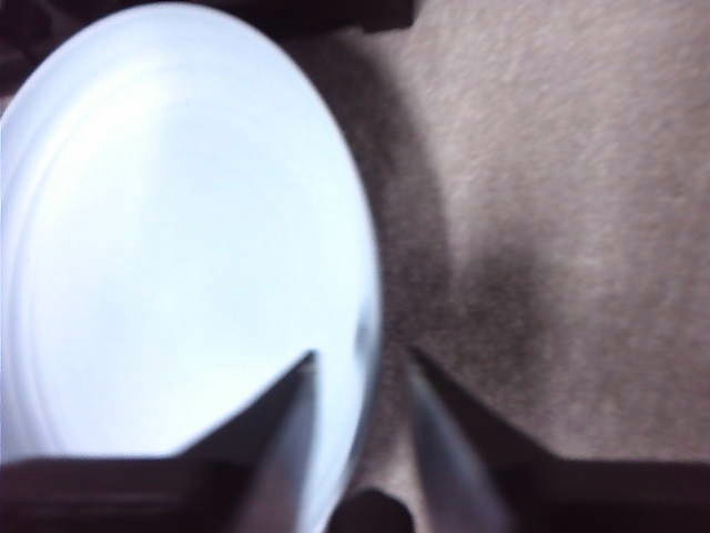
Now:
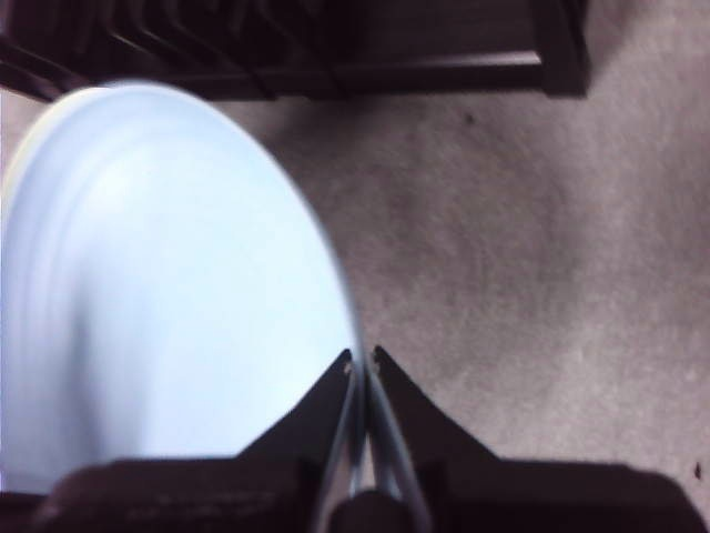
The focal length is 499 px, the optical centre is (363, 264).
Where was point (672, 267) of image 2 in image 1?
[537, 255]
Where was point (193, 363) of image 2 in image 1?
out of view
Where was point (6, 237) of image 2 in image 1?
out of view
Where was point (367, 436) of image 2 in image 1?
on the gripper
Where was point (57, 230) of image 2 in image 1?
out of view
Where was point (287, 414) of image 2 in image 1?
on the gripper
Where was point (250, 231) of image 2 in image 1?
out of view
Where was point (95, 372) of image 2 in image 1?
out of view
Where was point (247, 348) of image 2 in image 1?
out of view
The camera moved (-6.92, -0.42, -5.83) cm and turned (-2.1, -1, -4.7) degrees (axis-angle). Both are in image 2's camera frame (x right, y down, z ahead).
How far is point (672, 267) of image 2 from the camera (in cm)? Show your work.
In image 1: (537, 255)
Lens distortion: small
Without the rotation = (537, 255) rotated by (2.1, 1, 4.7) degrees = (548, 251)
Disparity in x = 548 - 672 = -124 px
Pixels from centre = 548 - 363 = 185 px
Depth = (focal length * move right - pixels from centre * move ahead) / disparity = (499 * (-6.92) - 185 * (-5.83)) / (-124) = (-3453.08 - (-1078.55)) / (-124) = -2374.53 / (-124) = 19.1 cm
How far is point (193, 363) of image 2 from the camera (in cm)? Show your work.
In image 1: out of view, so can't triangulate
Depth by eye: about 19.7 cm
